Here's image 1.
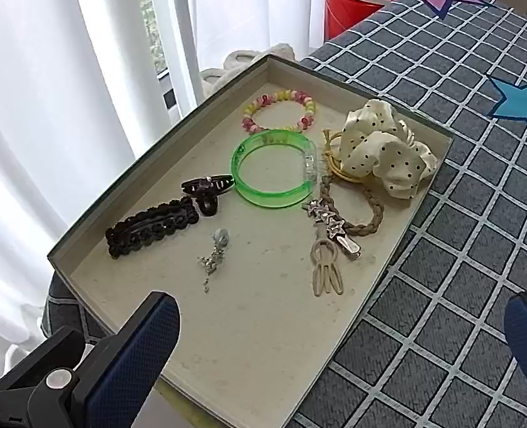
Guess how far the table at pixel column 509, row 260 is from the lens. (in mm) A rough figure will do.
268mm
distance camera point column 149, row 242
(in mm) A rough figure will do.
303mm
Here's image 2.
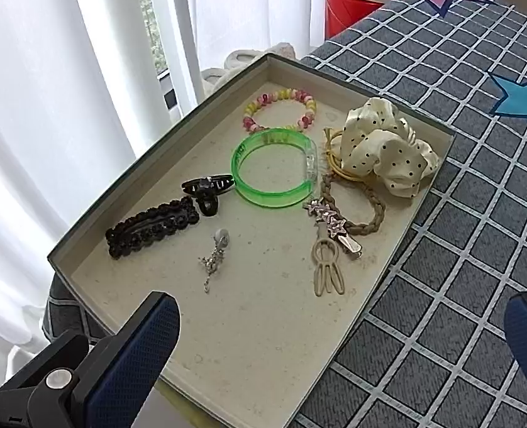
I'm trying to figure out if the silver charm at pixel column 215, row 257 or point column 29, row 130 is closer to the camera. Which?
The silver charm at pixel column 215, row 257
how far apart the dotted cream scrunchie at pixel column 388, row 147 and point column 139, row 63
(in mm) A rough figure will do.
561mm
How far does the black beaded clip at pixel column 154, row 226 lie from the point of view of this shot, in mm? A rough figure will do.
303mm
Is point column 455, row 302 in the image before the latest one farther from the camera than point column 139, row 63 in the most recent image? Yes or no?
No
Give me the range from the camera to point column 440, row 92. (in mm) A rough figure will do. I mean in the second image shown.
377mm
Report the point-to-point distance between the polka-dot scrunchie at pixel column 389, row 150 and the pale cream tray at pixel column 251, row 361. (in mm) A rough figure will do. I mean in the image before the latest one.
180mm
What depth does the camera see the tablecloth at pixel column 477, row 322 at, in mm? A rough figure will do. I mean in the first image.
246mm
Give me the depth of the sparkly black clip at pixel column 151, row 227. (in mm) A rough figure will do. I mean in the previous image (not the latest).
304mm
